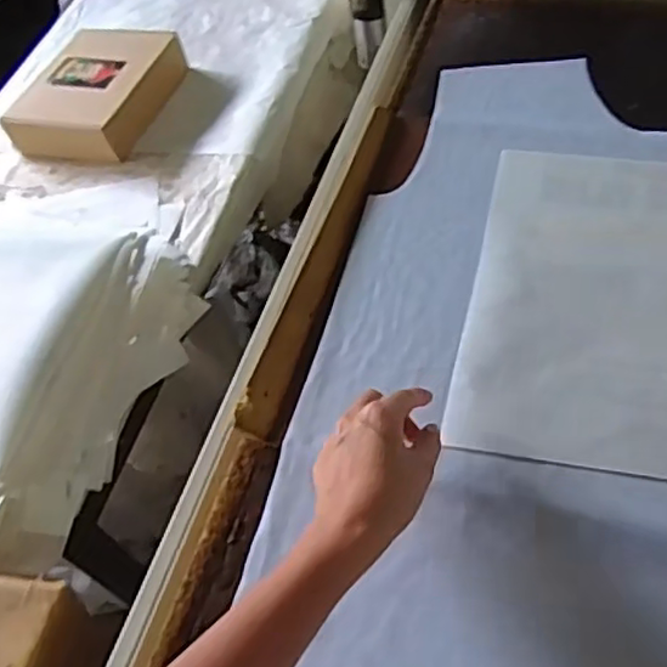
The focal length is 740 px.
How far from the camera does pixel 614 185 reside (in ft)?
2.351

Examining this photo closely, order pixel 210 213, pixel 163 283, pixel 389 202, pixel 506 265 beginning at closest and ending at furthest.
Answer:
pixel 506 265
pixel 389 202
pixel 163 283
pixel 210 213

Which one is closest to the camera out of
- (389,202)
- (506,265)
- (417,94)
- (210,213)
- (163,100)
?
(506,265)

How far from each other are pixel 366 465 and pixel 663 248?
378mm

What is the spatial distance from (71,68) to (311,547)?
112.8cm

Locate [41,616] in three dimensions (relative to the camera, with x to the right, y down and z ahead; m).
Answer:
(-0.263, 0.256, 0.707)

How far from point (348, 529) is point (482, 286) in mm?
294

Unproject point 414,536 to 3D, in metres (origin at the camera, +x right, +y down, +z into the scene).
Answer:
(0.058, 0.142, 0.526)

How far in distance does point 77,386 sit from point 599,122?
0.648m

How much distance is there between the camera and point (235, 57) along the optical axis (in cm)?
134.0

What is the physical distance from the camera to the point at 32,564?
2.655 feet

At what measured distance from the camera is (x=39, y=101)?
1235 millimetres

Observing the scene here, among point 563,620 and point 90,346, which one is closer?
point 563,620

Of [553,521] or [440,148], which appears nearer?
[553,521]

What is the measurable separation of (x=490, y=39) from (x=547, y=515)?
60.1 cm

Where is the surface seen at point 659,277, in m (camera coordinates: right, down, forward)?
(0.283, -0.048, 0.626)

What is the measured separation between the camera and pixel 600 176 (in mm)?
725

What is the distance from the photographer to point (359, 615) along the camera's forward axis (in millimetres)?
503

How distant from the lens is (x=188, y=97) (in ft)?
4.253

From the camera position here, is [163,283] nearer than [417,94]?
No

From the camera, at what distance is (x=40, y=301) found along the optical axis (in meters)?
0.889

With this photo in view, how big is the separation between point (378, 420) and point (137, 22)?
1.264 metres

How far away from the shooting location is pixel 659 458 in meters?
0.525
